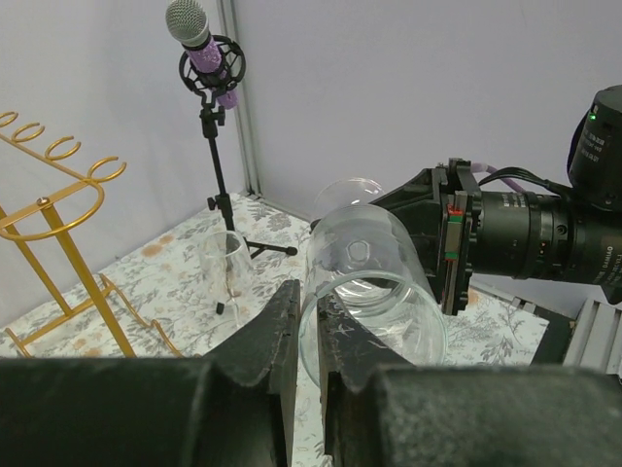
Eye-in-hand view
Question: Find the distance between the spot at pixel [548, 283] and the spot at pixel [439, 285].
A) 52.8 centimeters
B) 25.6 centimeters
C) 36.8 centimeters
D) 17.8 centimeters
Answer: A) 52.8 centimeters

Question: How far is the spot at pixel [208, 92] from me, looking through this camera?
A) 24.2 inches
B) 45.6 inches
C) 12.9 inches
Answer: A) 24.2 inches

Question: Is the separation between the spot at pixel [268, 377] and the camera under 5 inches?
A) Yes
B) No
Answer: A) Yes

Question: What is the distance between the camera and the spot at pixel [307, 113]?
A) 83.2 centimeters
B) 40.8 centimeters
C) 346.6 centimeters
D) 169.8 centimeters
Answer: A) 83.2 centimeters

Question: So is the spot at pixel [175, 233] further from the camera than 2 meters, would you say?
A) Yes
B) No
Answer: B) No

